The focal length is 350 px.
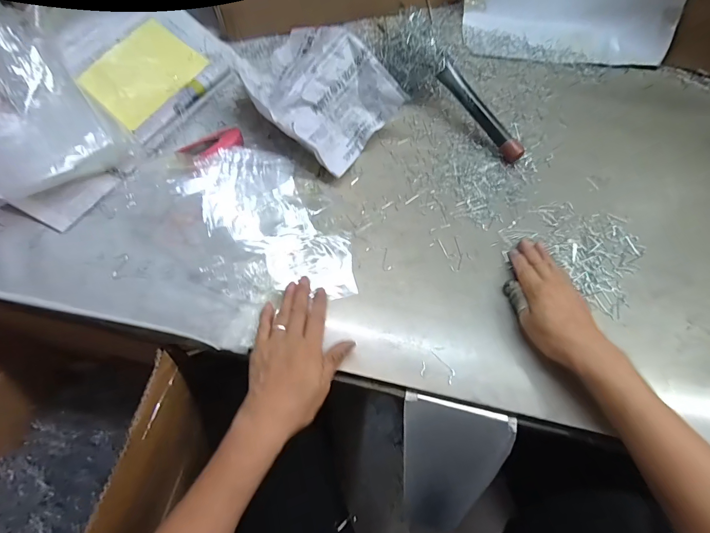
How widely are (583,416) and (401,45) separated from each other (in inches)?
22.51

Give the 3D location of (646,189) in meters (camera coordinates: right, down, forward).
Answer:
(0.432, -0.115, 0.514)

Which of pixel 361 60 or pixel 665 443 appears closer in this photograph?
pixel 665 443

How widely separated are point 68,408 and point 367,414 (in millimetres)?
694

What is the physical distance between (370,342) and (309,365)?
7.7cm

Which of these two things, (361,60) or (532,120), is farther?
(532,120)

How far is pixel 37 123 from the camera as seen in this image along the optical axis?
48.1cm

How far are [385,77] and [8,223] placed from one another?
22.06 inches

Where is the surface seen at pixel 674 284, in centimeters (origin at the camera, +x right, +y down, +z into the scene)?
(41.0, 2.3, 44.6)

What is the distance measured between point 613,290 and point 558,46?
56.6 cm

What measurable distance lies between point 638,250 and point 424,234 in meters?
0.286

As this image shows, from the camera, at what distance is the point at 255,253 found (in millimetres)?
442

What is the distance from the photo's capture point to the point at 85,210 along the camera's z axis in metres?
0.472

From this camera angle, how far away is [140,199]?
473 millimetres

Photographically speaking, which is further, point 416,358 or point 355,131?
point 355,131

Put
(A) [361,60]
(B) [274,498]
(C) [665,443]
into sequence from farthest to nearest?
(A) [361,60] > (B) [274,498] > (C) [665,443]

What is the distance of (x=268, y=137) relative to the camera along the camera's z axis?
0.570m

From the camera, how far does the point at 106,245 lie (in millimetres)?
439

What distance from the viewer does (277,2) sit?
0.680 meters

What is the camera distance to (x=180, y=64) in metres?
0.595

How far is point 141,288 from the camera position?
0.411 metres

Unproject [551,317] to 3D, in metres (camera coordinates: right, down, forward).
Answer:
(0.204, 0.053, 0.360)

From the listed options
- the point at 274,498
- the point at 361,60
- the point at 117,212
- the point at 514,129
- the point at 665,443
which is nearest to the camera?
the point at 665,443
